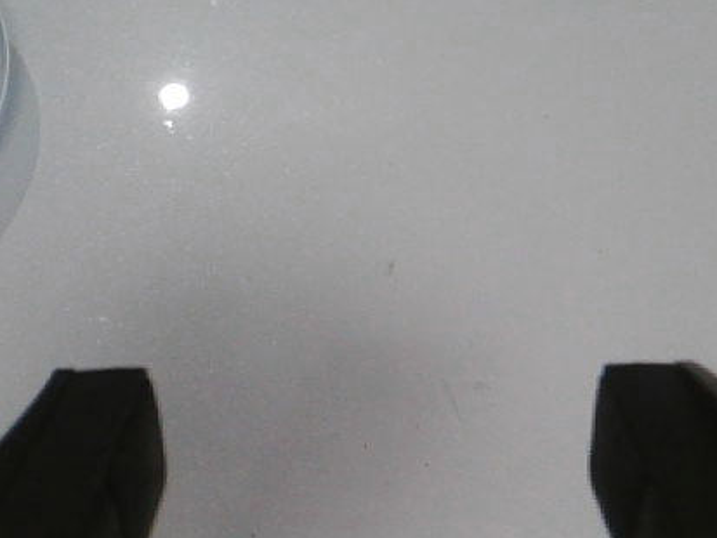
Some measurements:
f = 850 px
Which one is less deep in the scene, the spot at (584, 462) or the spot at (13, 7)? Return JSON.
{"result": "spot at (584, 462)"}
Say the depth of the spot at (51, 266). (Unit: cm) Return JSON.
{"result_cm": 36.9}
I'd like to know the distance between the spot at (13, 7) and the spot at (573, 219). (Unit: cm) Return JSON.
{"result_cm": 28.8}
Measure the spot at (584, 462) to the spot at (683, 131), straight line. (Unit: cm) Return JSON.
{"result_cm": 16.1}
What's the depth to the spot at (393, 186) (cm)? Return JSON.
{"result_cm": 38.4}
What's the straight distance from the spot at (51, 266) over to the spot at (66, 379) (cm)? Return JSON.
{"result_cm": 27.8}
Depth of the spot at (66, 379) from the viewer (cm)? Return JSON.
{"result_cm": 10.9}
